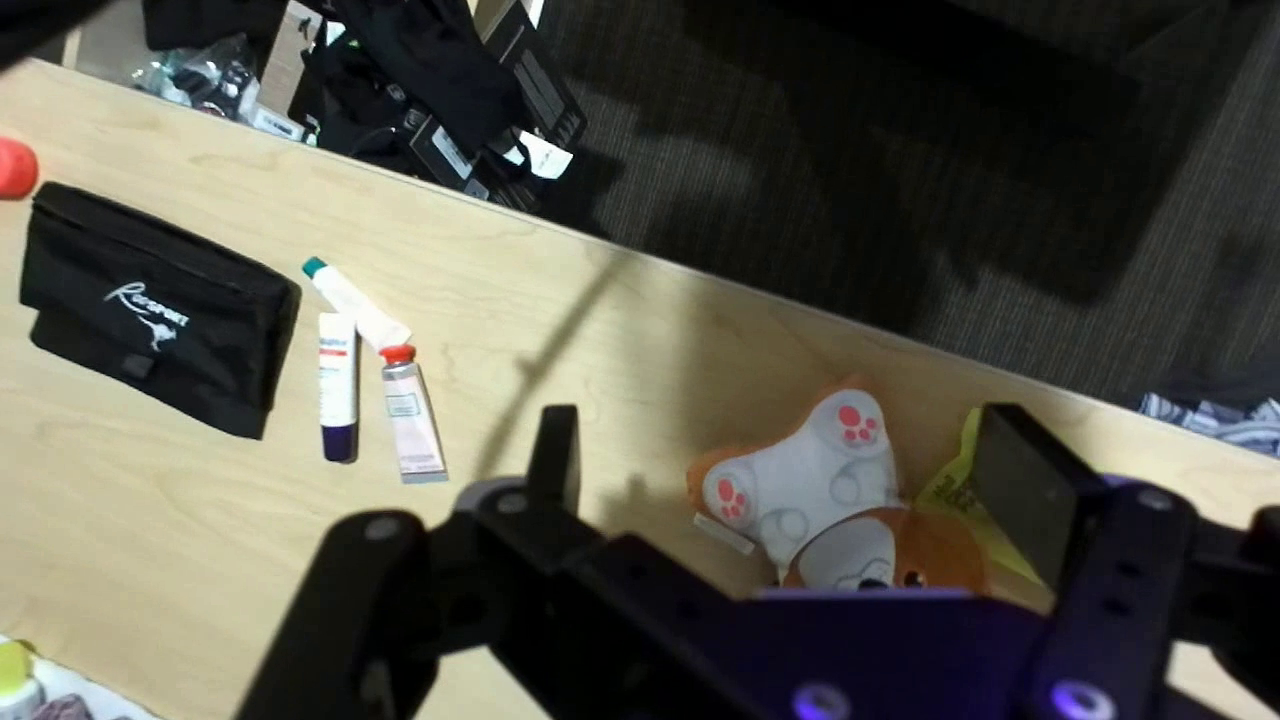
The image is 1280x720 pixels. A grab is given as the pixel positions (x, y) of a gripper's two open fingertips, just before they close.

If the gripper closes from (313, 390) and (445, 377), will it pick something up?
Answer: Yes

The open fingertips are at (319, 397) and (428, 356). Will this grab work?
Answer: Yes

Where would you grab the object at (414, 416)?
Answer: [[308, 381], [446, 364]]

